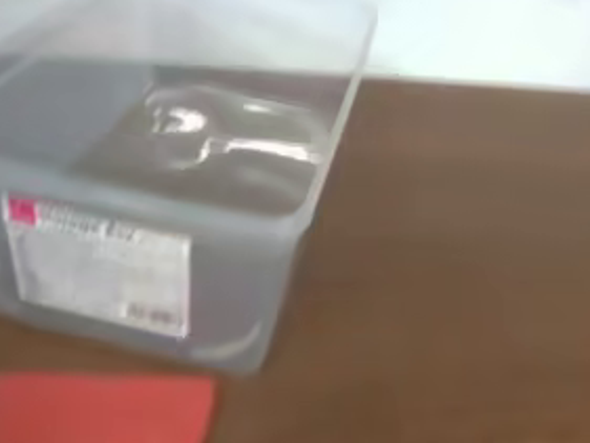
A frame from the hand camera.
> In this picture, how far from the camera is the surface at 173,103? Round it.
About 22 inches
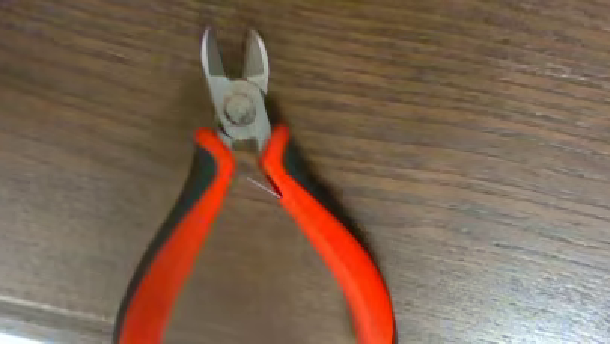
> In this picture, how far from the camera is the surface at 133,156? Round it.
About 6 inches
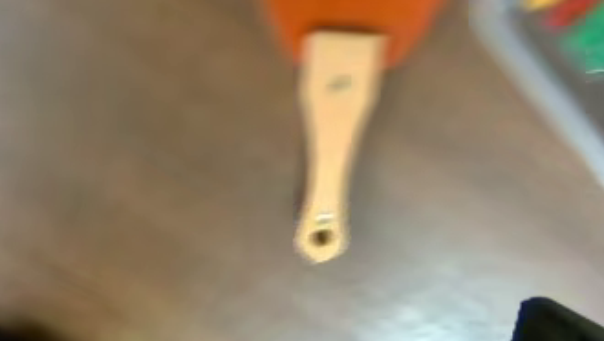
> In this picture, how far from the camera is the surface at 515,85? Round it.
About 12 inches
